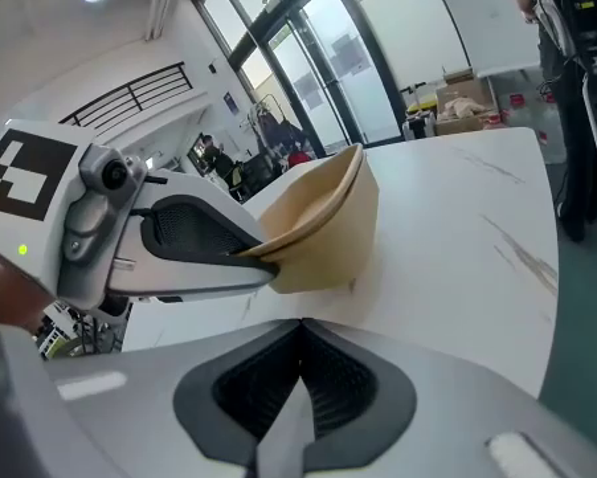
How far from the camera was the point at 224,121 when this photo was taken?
4105mm

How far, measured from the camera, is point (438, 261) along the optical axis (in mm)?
145

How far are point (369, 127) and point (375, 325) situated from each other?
3.085 metres

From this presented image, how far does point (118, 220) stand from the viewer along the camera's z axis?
10.0 centimetres

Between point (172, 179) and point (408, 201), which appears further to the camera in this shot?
point (408, 201)

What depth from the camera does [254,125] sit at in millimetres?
3396

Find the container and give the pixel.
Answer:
[323,223]

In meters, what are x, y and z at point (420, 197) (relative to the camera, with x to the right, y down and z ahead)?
(0.149, -0.049, 0.218)

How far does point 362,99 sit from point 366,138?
0.575m

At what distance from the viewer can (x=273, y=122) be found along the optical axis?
307.9 cm

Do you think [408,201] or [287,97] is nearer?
[408,201]

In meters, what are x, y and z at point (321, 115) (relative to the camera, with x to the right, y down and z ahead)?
(0.361, -1.994, 2.894)

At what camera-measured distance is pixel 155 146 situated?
14.830ft

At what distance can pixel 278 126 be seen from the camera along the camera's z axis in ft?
10.084

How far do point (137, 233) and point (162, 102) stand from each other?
5.144 metres

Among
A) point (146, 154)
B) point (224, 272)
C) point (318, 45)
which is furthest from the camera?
point (146, 154)

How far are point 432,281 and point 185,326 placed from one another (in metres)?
0.308

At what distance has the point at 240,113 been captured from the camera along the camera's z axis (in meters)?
3.601
